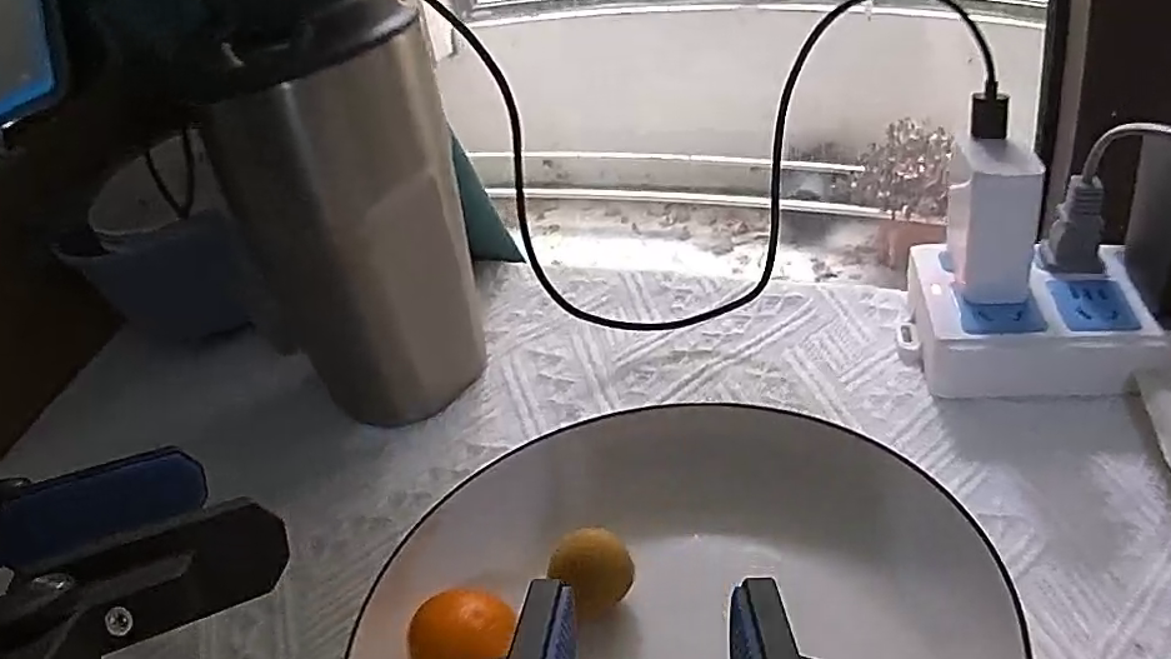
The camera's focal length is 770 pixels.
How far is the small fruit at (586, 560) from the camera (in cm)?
22.1
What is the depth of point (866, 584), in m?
0.210
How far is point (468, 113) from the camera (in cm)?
188.9
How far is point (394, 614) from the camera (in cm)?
20.1
